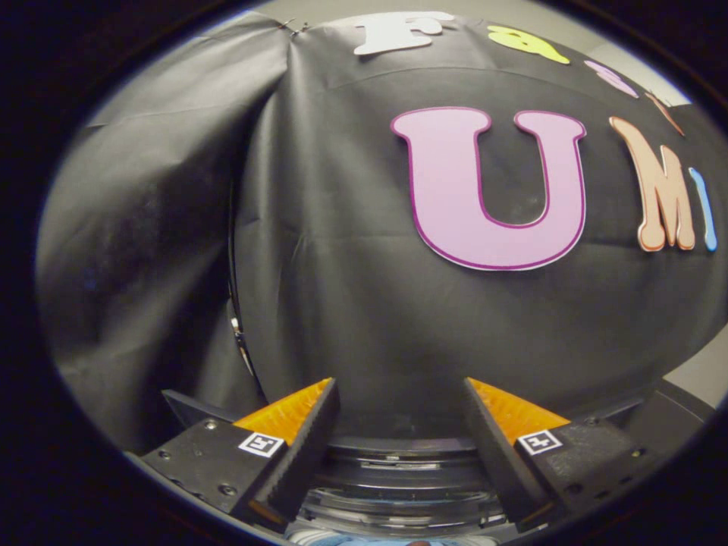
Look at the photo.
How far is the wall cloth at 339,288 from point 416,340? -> roughly 14.6cm
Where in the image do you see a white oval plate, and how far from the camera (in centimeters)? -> no white oval plate in view
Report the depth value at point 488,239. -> roughly 31.1cm
